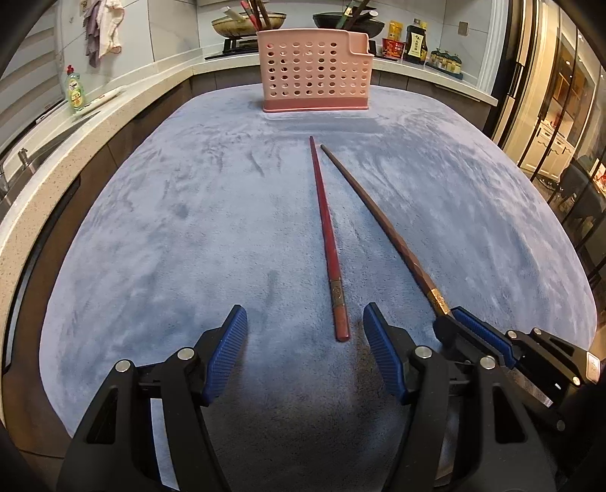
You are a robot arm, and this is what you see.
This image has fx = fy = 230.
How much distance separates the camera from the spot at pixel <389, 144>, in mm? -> Somewhere near 267 millimetres.
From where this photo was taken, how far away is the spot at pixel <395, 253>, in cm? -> Close to 16.4 centimetres.
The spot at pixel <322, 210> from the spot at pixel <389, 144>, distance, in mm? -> Somewhere around 160 millimetres.
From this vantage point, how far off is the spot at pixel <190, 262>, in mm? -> It's 159 millimetres away.
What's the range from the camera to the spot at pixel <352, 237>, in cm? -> It's about 17.4 centimetres away.
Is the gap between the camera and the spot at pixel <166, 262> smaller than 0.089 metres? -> no
